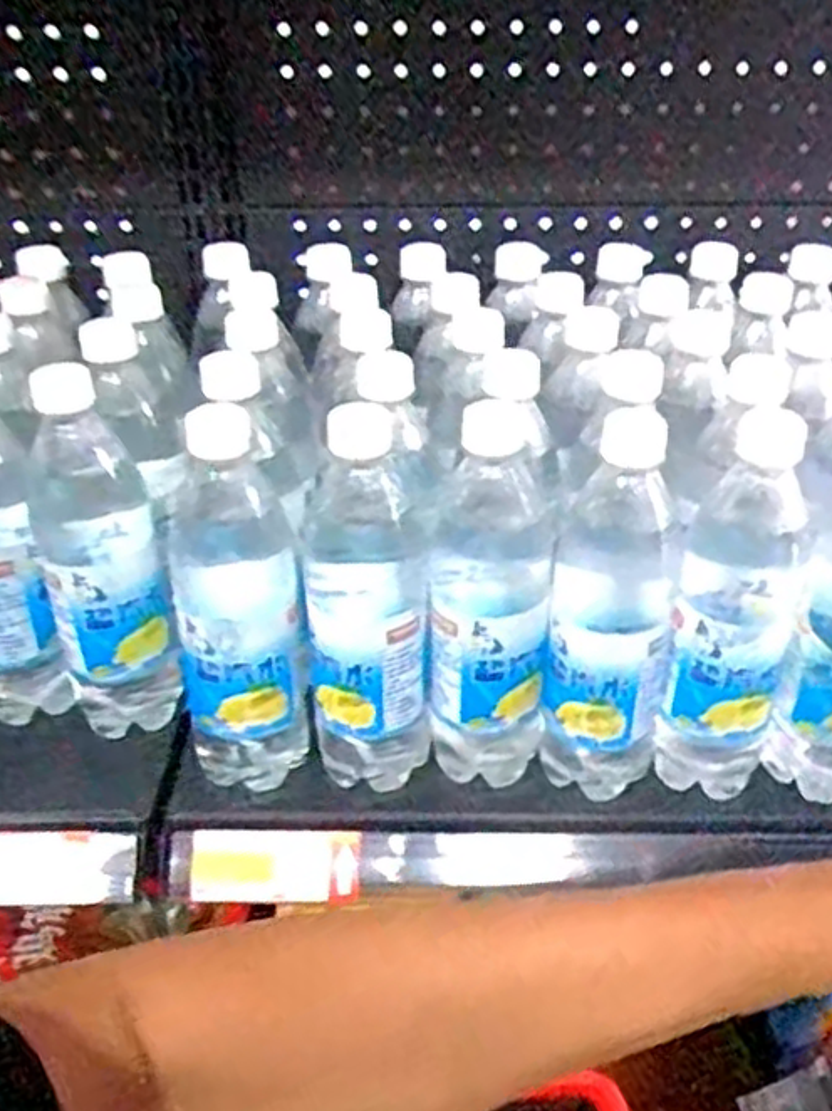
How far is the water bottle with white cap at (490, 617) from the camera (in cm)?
57.9
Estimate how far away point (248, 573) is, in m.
0.539
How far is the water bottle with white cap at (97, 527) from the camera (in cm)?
61.8
